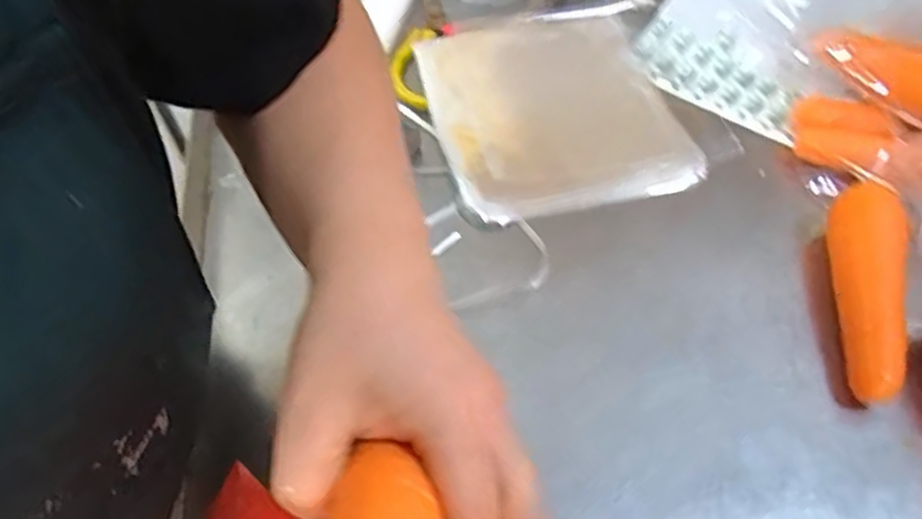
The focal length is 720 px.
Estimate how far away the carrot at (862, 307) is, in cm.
48.4
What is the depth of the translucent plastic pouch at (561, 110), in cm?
61.0
